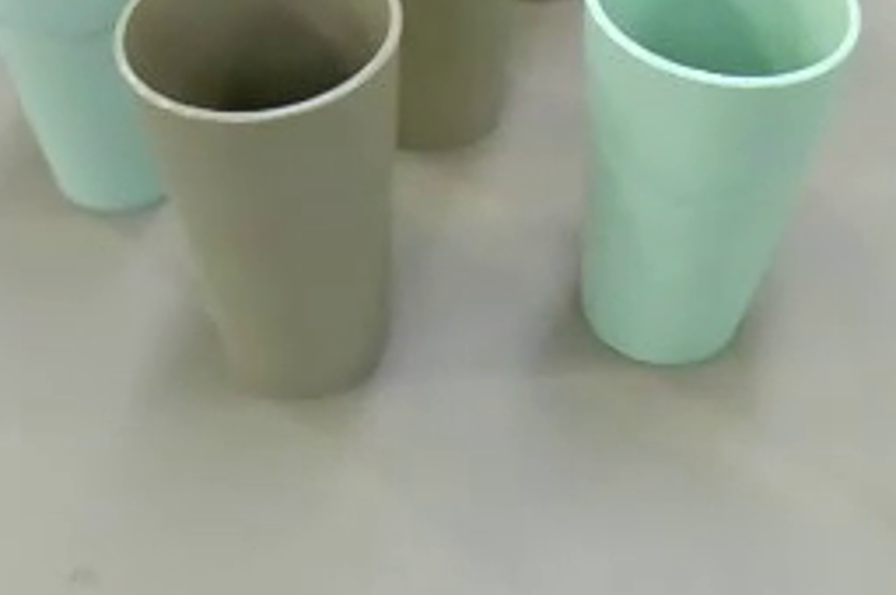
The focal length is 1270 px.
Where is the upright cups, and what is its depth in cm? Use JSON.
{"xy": [260, 155], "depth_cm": 40.6}
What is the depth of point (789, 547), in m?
0.498
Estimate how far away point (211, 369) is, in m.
0.531
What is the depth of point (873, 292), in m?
0.579
